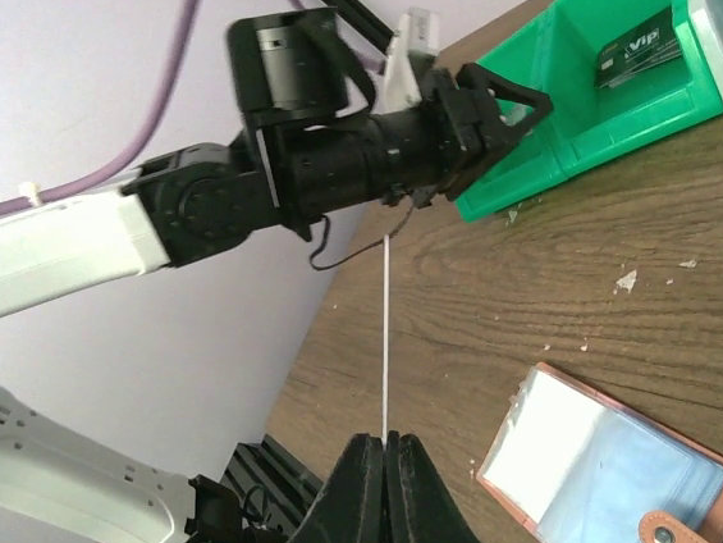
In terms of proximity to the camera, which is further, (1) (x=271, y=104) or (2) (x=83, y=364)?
(2) (x=83, y=364)

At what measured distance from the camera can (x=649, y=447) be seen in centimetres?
28.1

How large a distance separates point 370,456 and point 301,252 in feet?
2.515

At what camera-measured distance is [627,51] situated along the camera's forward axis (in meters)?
0.458

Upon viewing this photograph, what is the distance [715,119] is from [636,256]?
4.65 inches

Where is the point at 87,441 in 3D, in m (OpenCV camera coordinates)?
(-0.218, 0.135, 0.397)

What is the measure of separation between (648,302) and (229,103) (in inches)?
26.11

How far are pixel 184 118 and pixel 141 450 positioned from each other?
1.607ft

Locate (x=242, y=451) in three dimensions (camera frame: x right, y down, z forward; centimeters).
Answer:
(-18.3, 27.7, 76.4)

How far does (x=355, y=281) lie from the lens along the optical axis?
72.7cm

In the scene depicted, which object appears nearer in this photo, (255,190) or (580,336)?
(255,190)

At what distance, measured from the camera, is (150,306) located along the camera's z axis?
727 millimetres

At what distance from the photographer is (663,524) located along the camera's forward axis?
244 mm

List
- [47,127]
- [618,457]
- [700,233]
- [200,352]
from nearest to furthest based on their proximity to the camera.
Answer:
[618,457] < [700,233] < [47,127] < [200,352]

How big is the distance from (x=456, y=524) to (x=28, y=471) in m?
0.396

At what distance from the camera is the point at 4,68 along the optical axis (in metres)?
0.644

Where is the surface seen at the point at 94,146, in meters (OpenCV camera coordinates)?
(-0.366, -0.171, 0.693)

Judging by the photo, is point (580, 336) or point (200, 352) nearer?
point (580, 336)

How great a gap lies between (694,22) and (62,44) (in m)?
0.722

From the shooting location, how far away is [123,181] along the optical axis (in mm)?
309

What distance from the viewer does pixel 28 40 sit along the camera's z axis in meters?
0.656

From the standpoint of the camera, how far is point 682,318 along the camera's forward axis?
313 millimetres

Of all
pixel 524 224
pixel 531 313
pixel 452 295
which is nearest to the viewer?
pixel 531 313
